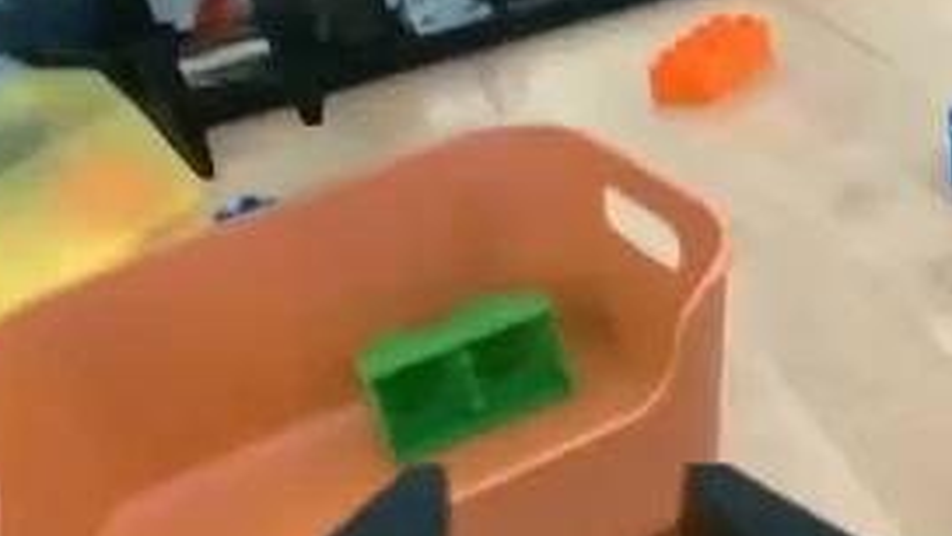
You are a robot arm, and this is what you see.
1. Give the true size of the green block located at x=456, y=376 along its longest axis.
6.2 centimeters
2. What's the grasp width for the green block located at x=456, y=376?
3.7 centimeters
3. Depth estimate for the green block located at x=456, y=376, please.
35.2 centimeters
